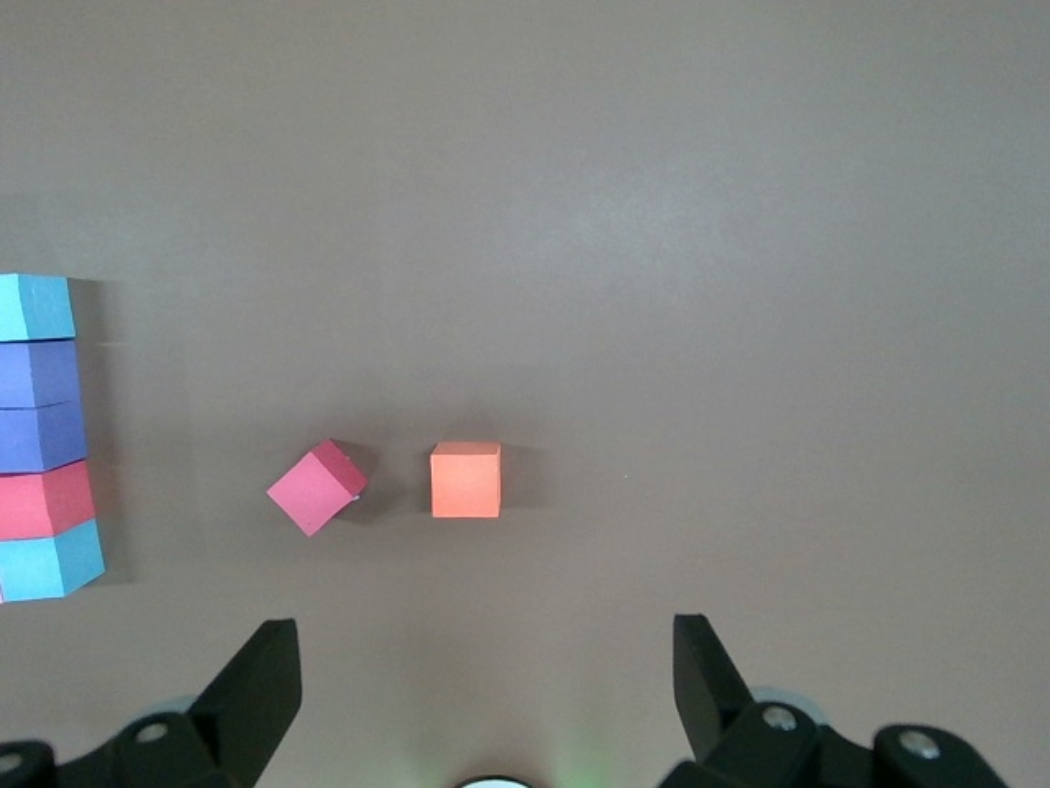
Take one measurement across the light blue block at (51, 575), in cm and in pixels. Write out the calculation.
Physical size ~ 5.7 cm
Opposite edges: (43, 538), (56, 596)
Apparent size = sqrt((56 - 43)**2 + (596 - 538)**2) = 59 px
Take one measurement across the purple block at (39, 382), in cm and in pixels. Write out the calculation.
Physical size ~ 5.9 cm
Opposite edges: (38, 343), (40, 406)
Apparent size = sqrt((40 - 38)**2 + (406 - 343)**2) = 63 px
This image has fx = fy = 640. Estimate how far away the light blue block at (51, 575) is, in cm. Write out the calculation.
Distance = focal length * physical size / apparent size = 640 * 5.7 / 59 = 61.8 cm
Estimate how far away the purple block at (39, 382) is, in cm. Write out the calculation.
Distance = focal length * physical size / apparent size = 640 * 5.9 / 63 = 59.9 cm
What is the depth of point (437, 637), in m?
0.673
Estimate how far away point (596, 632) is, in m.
0.672
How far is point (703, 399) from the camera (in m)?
0.634
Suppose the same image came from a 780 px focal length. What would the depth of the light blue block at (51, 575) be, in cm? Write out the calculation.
Distance = focal length * physical size / apparent size = 780 * 5.7 / 59 = 75.4 cm
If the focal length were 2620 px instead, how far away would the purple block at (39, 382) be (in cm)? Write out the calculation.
Distance = focal length * physical size / apparent size = 2620 * 5.9 / 63 = 245.4 cm
